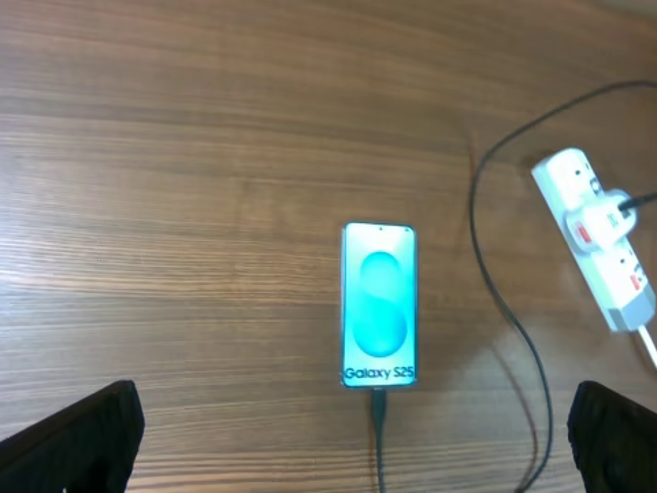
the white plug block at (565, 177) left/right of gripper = right
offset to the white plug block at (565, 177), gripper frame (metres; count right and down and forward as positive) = (0.218, 0.067, 0.385)
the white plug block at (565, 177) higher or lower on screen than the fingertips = higher
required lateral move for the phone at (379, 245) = right
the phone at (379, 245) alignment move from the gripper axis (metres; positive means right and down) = (0.017, 0.106)
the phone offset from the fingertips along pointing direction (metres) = 0.298
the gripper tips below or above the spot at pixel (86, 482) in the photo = above
